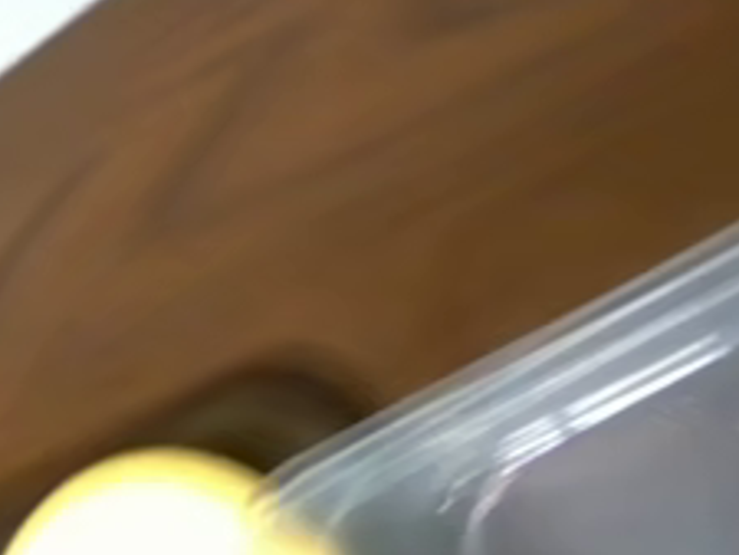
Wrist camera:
In terms of distance to the camera, between the surface at column 208, row 372 and the surface at column 484, row 441 the larger belongs to the surface at column 208, row 372.
The surface at column 261, row 336 lies at roughly 15 in from the camera.
The distance from the camera to the surface at column 468, row 415 is 13 in.
The distance separating the surface at column 461, row 431 and the surface at column 182, row 333 is roughly 5 in.
Of the pair the surface at column 461, row 431 and the surface at column 182, row 333, the one farther out is the surface at column 182, row 333.
The segment joining the surface at column 468, row 415 and the surface at column 208, row 372 has a length of 4 in.
The photo places the surface at column 399, row 408 at a depth of 14 in.
